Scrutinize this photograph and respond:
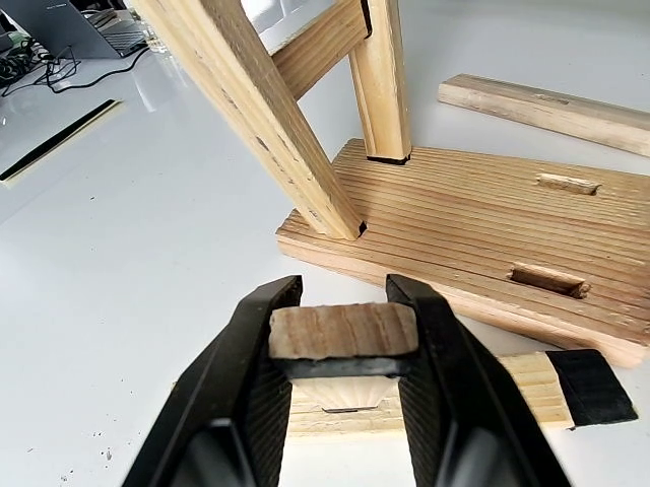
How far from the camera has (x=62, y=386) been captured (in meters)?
0.223

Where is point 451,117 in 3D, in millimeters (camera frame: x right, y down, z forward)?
(123, -156, 330)

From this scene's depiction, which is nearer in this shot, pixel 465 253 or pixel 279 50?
pixel 279 50

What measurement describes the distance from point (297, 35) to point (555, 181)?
201 mm

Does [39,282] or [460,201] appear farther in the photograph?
[39,282]

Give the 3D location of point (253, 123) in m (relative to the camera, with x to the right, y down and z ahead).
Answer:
(-0.041, -0.070, 0.153)

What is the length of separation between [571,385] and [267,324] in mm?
158

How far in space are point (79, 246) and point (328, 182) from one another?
291mm

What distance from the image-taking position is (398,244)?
21.7 cm

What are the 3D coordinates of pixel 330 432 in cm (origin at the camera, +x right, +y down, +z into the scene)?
(-0.3, 8.4, 15.3)

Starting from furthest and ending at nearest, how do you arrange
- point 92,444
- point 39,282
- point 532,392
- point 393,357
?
point 39,282 → point 92,444 → point 532,392 → point 393,357

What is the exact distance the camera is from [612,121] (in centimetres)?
25.4

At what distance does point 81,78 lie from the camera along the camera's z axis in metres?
0.673

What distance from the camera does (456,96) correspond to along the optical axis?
1.095ft

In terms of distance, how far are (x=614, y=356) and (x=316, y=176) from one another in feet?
0.620

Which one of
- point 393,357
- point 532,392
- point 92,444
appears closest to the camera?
point 393,357

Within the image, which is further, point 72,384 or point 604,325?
point 72,384

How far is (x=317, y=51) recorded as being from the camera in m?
0.179

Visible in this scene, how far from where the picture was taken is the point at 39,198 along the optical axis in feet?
1.293

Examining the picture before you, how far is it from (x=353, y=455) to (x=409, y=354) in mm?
124

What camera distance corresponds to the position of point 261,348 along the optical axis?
0.064 meters

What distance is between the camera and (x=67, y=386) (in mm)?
223

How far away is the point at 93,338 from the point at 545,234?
337 millimetres
